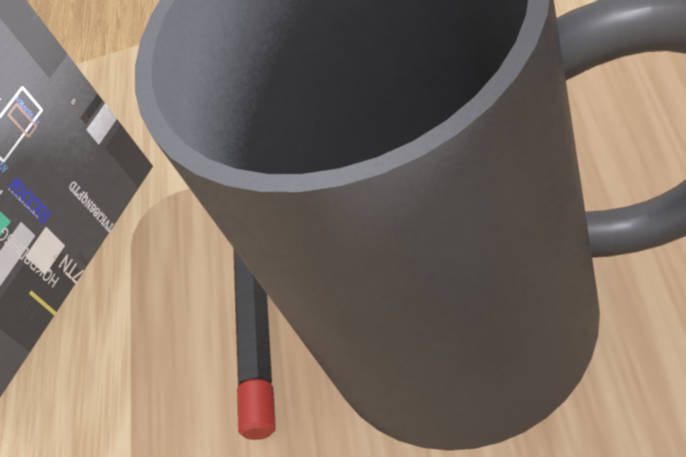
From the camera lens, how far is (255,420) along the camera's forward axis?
21.6 cm

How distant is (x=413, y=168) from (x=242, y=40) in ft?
0.209

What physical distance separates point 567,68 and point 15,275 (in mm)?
160

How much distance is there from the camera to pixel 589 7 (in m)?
0.147

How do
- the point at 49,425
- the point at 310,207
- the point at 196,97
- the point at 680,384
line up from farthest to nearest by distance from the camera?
the point at 49,425 → the point at 680,384 → the point at 196,97 → the point at 310,207

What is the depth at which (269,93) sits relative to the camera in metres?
0.187

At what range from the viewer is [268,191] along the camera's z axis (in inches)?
5.05

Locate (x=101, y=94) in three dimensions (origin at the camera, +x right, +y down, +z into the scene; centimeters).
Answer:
(-8.0, -4.4, 30.9)

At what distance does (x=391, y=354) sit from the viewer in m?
0.168

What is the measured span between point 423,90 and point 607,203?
0.060m

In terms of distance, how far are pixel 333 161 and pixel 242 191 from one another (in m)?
0.083

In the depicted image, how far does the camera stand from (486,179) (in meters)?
0.135

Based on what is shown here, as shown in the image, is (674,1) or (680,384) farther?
(680,384)

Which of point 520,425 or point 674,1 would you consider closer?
point 674,1

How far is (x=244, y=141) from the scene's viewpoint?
18.4cm

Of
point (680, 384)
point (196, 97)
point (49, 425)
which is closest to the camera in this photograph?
point (196, 97)

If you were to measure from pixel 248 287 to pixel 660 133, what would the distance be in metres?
0.112

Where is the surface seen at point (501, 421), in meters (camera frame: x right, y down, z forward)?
(0.033, 0.041, 0.197)

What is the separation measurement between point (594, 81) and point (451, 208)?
0.436ft

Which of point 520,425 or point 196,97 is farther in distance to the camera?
point 520,425

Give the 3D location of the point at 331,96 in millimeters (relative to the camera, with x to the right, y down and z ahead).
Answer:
(-3, -28, 199)

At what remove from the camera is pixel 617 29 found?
5.69 inches

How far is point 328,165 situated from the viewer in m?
0.212
